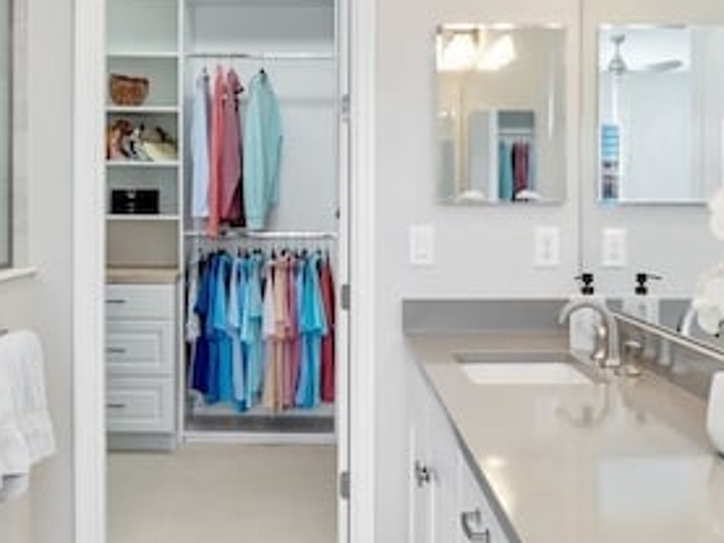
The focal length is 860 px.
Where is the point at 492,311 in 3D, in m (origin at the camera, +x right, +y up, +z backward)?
(0.40, -0.12, -2.75)

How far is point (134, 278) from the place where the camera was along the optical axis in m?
4.36

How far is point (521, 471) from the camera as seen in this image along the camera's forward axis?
1.39 meters

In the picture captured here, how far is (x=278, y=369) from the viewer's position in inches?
184

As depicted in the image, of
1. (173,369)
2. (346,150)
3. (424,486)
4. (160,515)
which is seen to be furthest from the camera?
(173,369)

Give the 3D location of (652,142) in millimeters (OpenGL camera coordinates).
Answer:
(770, 351, -2326)

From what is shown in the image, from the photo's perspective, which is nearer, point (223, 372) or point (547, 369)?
point (547, 369)

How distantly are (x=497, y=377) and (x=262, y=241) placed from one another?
2698 mm

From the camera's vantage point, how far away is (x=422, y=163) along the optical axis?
272cm

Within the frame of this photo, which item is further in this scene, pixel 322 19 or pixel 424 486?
pixel 322 19

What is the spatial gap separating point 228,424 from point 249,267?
890mm

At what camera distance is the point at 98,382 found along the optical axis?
2728 millimetres

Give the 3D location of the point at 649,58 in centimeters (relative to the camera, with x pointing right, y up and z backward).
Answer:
(76, 57, -229)

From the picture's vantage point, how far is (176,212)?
468 centimetres

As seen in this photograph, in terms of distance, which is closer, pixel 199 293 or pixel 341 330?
pixel 341 330

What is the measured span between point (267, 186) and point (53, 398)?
2.21 metres

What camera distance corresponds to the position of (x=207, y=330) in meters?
4.64

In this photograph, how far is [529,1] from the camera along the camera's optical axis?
2.68m

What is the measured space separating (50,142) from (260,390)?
2.35 m

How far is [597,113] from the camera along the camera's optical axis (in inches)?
102

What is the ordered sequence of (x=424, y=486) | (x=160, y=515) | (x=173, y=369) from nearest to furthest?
(x=424, y=486)
(x=160, y=515)
(x=173, y=369)

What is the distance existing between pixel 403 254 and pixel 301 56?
2.38 meters

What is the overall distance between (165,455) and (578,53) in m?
2.93
